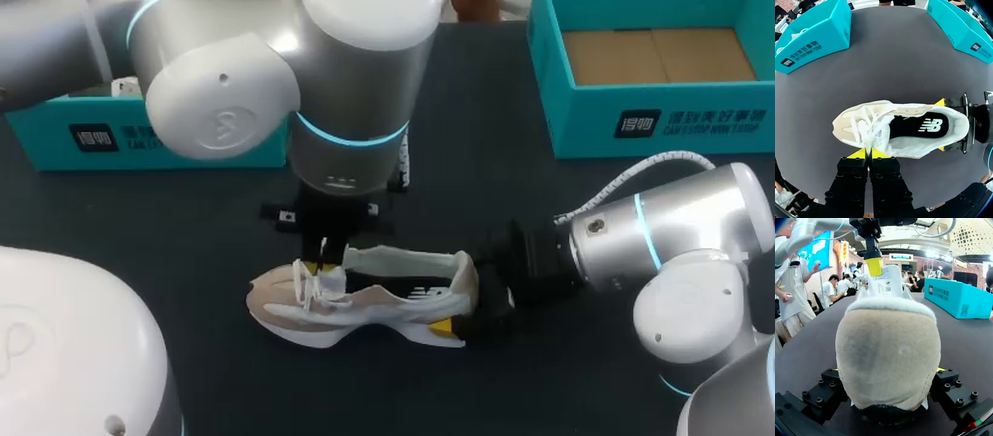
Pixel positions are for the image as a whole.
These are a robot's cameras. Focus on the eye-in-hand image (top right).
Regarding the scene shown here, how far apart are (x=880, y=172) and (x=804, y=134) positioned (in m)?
0.33

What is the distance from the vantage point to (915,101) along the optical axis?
9.60 inches

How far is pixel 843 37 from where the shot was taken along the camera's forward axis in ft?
0.68

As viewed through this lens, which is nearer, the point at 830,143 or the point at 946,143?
the point at 946,143

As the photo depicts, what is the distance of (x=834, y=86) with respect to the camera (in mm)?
252

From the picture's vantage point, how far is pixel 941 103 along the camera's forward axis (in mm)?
188

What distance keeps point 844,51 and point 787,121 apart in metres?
0.37

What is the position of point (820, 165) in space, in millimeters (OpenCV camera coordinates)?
(-210, 196, 235)

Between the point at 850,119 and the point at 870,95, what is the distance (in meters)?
0.10

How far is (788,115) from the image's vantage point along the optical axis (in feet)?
0.82

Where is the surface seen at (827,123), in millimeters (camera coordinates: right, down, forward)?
(-164, 42, 245)

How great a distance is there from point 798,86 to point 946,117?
49.2 cm

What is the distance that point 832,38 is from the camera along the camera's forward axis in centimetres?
19.5

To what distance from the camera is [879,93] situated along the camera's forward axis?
24.7 centimetres

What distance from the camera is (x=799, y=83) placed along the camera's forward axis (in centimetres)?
25.8

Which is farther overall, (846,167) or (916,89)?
(916,89)

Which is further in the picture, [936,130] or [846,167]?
[936,130]
